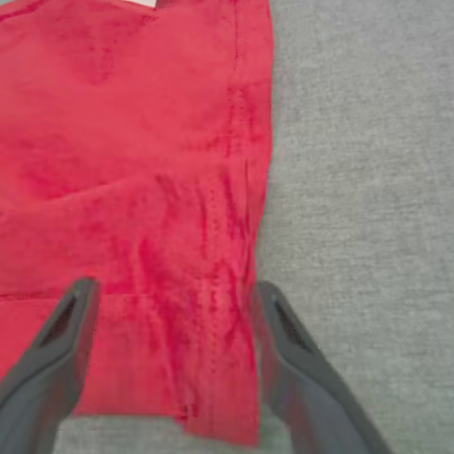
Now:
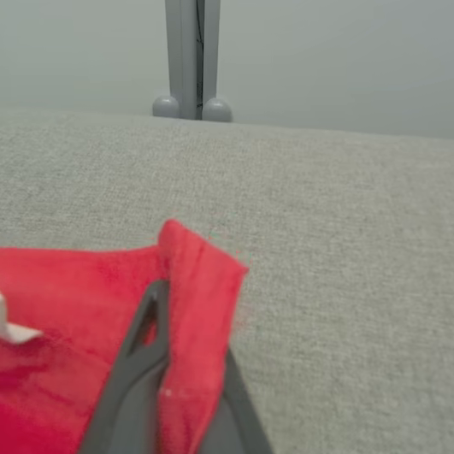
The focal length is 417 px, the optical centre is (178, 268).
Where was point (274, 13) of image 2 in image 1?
out of view
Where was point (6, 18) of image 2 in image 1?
out of view
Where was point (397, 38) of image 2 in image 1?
out of view
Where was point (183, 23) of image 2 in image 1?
out of view
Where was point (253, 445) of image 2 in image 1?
on the gripper
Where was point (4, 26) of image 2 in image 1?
out of view
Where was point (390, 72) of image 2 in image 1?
out of view
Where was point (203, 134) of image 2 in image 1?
out of view
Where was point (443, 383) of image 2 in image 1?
out of view
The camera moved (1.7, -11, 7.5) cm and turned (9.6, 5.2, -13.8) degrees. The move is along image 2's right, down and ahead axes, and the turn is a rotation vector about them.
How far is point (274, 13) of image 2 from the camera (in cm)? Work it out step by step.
Same point in image 1: out of view, so can't triangulate
Estimated depth ≈ 45.7 cm
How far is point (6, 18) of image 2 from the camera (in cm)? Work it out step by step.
Same point in image 1: out of view, so can't triangulate
Estimated depth ≈ 52.6 cm
